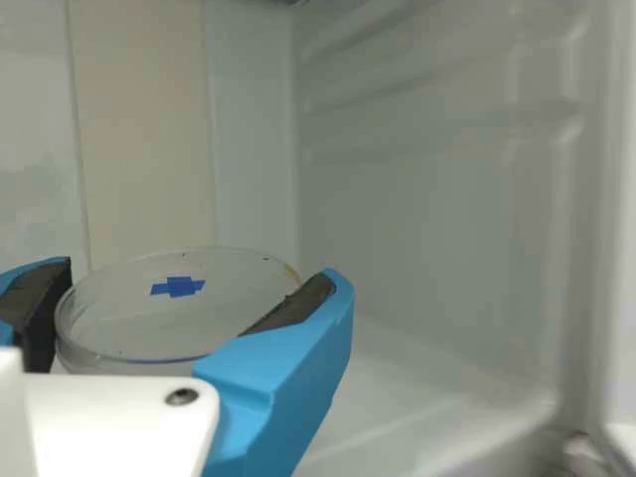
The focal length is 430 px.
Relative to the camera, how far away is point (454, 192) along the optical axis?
261mm

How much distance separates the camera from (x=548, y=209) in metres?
0.213

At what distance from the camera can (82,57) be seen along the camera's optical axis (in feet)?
1.066

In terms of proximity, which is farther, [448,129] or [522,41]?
[448,129]

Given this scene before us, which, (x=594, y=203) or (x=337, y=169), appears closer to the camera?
(x=594, y=203)

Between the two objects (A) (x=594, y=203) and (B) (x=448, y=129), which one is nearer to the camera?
(A) (x=594, y=203)

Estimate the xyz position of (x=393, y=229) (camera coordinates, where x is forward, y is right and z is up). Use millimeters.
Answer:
(310, 51, 7)

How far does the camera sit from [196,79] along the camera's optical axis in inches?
14.41

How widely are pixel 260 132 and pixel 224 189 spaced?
6.3 cm

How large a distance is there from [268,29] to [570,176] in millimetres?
286

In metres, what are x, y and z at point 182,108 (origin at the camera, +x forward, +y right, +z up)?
(0.365, -0.117, 0.109)

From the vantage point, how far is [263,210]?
0.414m

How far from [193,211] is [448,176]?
22.4 centimetres

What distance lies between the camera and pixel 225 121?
1.258ft

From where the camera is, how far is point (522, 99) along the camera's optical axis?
0.218 meters

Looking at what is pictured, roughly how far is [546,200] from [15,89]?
0.344 meters

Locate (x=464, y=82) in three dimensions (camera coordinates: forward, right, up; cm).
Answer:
(24.6, 8.0, 8.8)

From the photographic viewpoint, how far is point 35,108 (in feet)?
1.024

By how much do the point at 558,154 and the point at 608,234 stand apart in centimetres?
4.5

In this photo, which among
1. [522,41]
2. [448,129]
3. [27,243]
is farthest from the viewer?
[27,243]

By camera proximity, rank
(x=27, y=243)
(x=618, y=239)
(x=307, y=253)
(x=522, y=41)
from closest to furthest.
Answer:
(x=618, y=239), (x=522, y=41), (x=27, y=243), (x=307, y=253)

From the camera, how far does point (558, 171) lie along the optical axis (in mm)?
206

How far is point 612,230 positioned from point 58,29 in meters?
0.366
